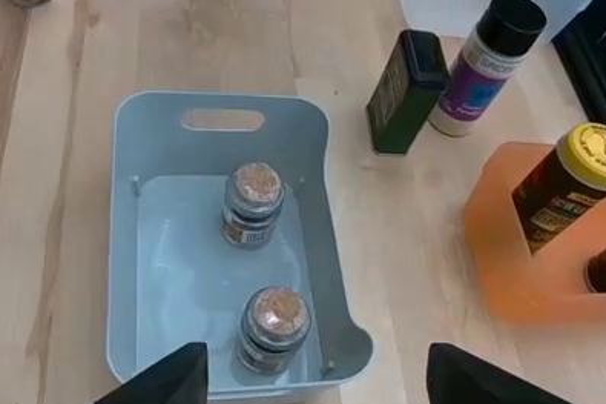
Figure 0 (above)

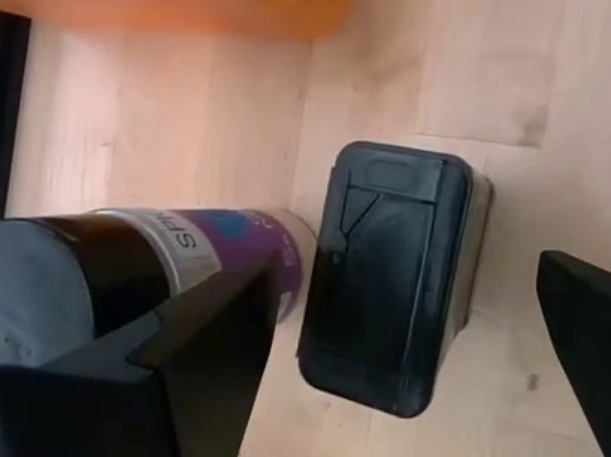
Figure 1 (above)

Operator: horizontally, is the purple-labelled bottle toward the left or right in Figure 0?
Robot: Right.
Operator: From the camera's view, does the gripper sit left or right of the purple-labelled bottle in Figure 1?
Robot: Right.
